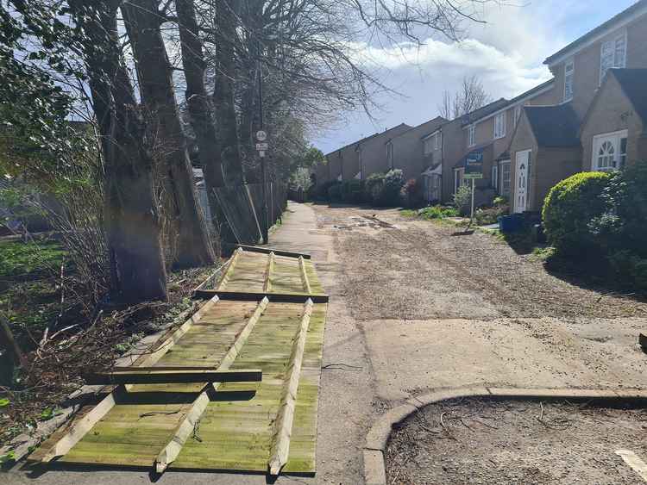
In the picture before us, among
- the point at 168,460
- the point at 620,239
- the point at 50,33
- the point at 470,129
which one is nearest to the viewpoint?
the point at 168,460

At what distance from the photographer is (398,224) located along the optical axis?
903 inches

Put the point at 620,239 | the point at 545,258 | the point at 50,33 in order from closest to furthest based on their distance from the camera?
1. the point at 50,33
2. the point at 620,239
3. the point at 545,258

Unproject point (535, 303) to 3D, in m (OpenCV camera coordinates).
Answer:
(3.64, 1.05, 7.46)

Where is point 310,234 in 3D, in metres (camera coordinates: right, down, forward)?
(-0.54, -0.33, 18.55)

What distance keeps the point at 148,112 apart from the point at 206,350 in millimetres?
3762

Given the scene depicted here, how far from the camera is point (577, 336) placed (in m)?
5.79

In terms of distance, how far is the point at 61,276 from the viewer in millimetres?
6020

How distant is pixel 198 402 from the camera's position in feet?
12.0

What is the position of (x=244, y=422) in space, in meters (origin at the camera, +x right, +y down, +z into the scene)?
(-0.63, 1.45, 3.48)

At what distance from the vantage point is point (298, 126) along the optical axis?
24969 millimetres

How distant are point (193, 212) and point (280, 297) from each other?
3.41 m

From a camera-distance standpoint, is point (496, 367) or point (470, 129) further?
point (470, 129)

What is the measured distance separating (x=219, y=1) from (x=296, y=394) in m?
7.34

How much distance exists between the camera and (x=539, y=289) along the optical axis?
8.40 metres

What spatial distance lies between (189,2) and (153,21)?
2.86 feet

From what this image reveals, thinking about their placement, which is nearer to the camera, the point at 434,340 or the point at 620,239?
the point at 434,340

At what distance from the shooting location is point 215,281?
810 centimetres

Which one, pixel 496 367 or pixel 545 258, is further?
pixel 545 258

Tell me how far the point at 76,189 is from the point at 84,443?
3.99 meters

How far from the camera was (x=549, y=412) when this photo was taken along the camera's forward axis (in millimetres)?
3908

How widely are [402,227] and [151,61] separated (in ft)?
49.0

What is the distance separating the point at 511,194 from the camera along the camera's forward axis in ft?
63.7
